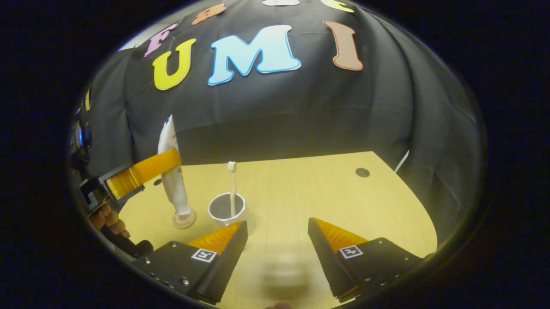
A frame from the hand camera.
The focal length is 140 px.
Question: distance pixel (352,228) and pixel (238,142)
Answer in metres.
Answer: About 0.509 meters.

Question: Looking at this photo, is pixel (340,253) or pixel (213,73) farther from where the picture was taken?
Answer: Pixel (213,73) is deeper.

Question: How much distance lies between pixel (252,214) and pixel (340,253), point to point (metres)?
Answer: Roughly 0.297 meters in a straight line.

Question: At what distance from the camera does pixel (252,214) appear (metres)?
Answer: Estimated at 0.324 meters.

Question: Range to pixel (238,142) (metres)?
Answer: Somewhere near 0.537 meters.

